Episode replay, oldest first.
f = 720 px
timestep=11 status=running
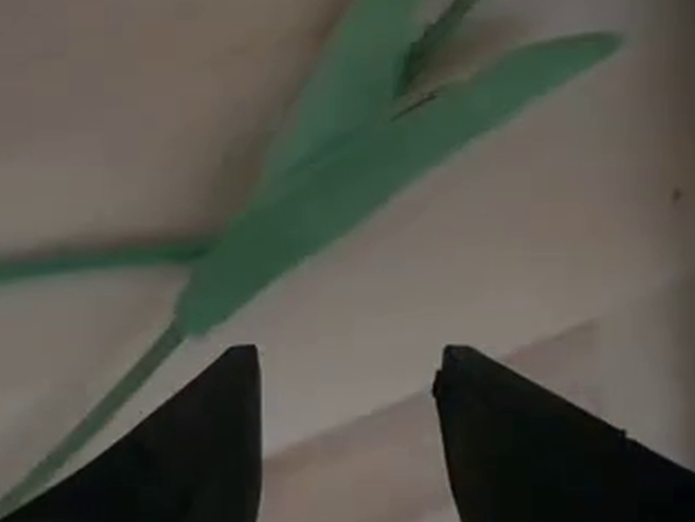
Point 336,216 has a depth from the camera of 6.4 in.
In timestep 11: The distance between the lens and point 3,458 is 6.5 in.
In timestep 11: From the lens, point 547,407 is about 3.3 in away.
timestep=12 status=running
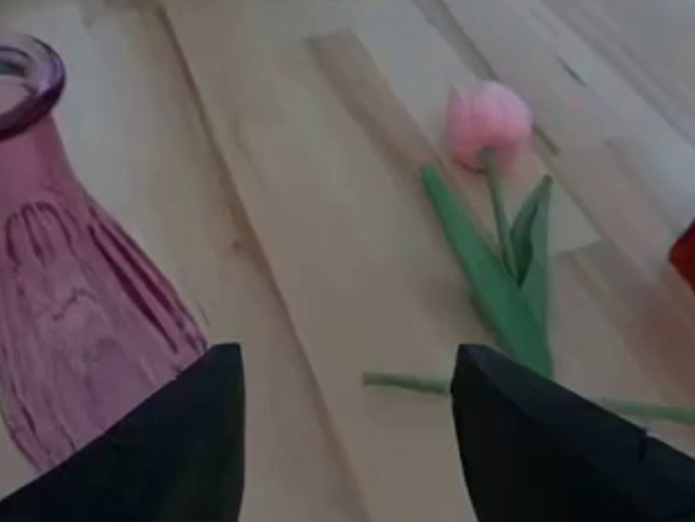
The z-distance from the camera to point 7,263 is 6.4 in.
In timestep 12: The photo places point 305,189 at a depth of 12.3 in.
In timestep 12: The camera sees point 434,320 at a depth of 10.8 in.
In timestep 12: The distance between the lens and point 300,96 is 13.8 in.
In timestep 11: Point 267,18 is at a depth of 5.4 in.
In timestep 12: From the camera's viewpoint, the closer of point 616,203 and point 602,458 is point 602,458.
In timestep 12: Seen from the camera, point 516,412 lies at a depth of 3.4 in.
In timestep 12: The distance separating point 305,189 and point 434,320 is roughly 3.3 in.
